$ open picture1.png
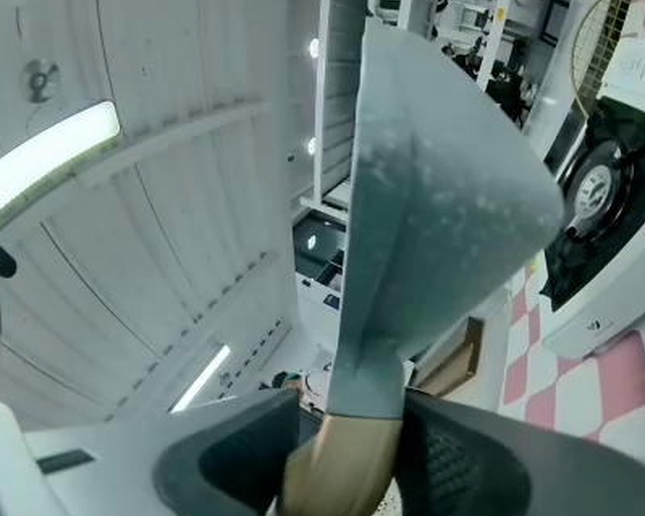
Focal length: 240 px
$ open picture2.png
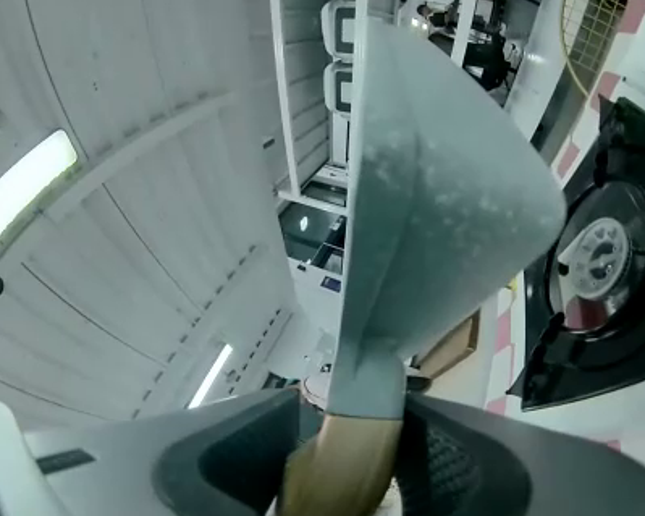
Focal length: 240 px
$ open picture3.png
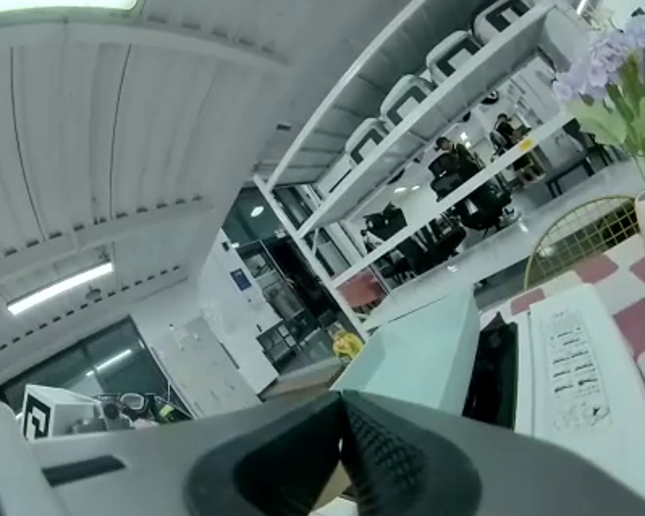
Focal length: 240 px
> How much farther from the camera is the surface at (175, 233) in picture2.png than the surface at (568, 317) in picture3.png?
6.1 ft
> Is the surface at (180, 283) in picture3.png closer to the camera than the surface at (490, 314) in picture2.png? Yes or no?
No
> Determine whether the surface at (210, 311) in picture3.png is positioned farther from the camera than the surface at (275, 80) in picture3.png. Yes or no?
Yes
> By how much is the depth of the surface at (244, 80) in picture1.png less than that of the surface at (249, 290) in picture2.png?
4.6 ft
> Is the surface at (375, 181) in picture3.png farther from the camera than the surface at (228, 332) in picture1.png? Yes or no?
No
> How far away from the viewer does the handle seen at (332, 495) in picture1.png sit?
0.2 ft
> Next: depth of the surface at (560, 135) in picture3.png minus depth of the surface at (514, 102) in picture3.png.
-3.5 ft
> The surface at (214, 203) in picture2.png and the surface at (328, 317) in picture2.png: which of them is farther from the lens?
The surface at (328, 317) in picture2.png
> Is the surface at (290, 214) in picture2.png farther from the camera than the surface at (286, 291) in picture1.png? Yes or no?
Yes
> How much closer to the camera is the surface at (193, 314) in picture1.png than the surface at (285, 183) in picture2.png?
7.5 ft
